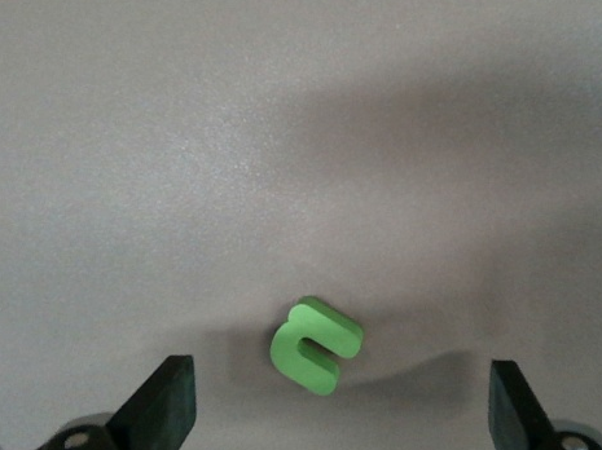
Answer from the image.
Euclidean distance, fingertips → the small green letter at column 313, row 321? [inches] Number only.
1.1
